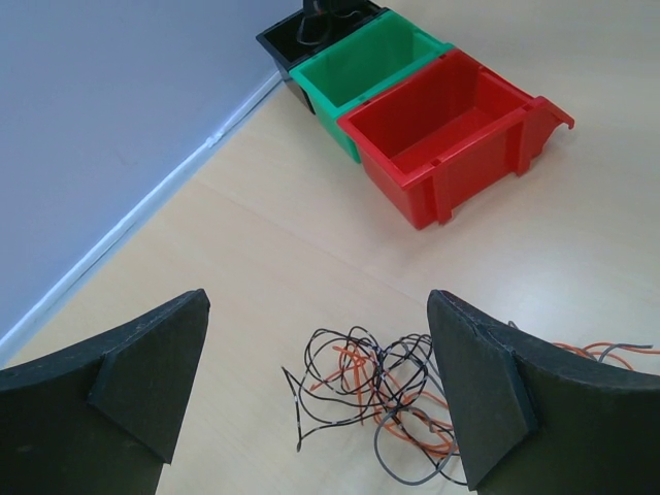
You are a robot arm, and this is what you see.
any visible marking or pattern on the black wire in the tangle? Yes, it has light marks spaced along its length.
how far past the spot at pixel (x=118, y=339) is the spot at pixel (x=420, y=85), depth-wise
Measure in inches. 12 inches
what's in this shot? A pale work surface with a row of black, green and red plastic bins near the top and a tangle of black, orange and grey cables below, seen between two dark gripper fingers.
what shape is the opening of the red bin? roughly rectangular
